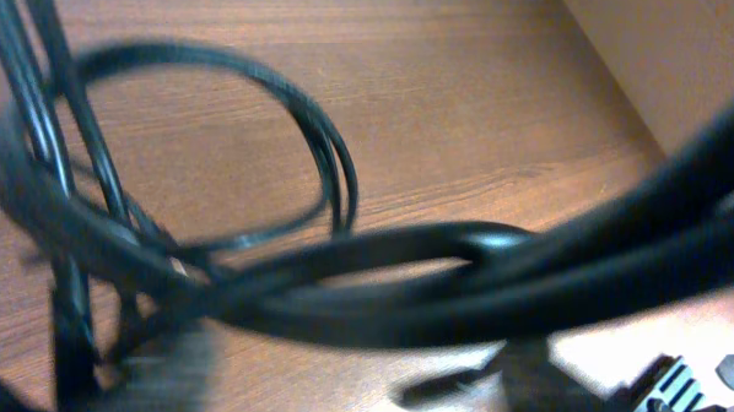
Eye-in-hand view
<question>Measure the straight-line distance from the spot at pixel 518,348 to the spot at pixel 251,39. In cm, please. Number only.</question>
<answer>51.4</answer>
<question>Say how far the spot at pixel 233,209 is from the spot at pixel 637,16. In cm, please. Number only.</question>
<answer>90.8</answer>
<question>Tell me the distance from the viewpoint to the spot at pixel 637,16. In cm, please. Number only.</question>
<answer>82.6</answer>
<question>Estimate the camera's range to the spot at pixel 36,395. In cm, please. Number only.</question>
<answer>28.6</answer>
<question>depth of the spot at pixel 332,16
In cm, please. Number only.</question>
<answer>57.9</answer>
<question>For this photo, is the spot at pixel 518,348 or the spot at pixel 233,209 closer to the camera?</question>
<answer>spot at pixel 518,348</answer>
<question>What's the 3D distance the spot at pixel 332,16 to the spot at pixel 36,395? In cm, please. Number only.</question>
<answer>54.3</answer>
